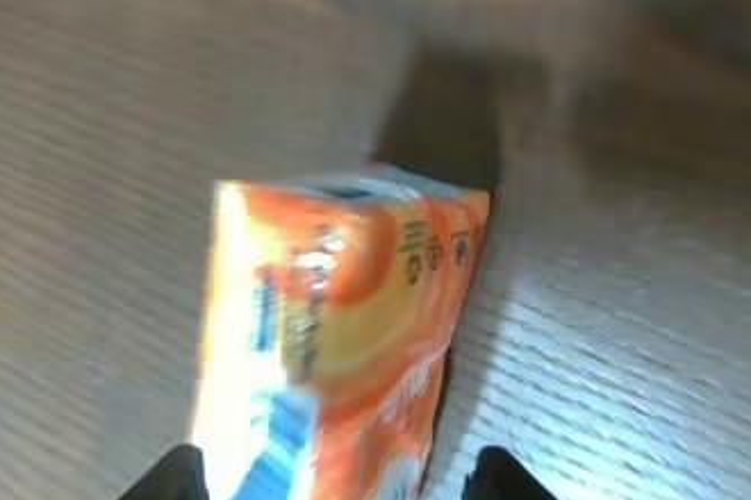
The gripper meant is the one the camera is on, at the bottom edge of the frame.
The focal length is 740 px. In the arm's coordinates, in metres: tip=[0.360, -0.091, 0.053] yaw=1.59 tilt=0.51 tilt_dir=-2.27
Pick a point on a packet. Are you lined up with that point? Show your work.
Packet: at (347, 248)
Going straight down, the gripper lands at: (366, 437)
Gap right in the picture ≈ 0.000 m
Gap up in the picture ≈ 0.030 m
Picture right, in the arm's axes = (cos(yaw), sin(yaw)) = (cos(1.59), sin(1.59)) = (-0.019, 1.000)
Picture up, in the arm's axes = (-sin(yaw), cos(yaw)) = (-1.000, -0.019)
Move = gap right * picture right + gap up * picture up = 0.000 * (-0.019, 1.000) + 0.030 * (-1.000, -0.019) = (-0.030, -0.001) m
Goal = tip + move = (0.360, -0.091) + (-0.030, -0.001) = (0.330, -0.092) m
Length of the move = sqrt((-0.030)^2 + (-0.001)^2) = 0.030 m
Lined up (within 0.02 m)? 0.030 >= 0.02, so no
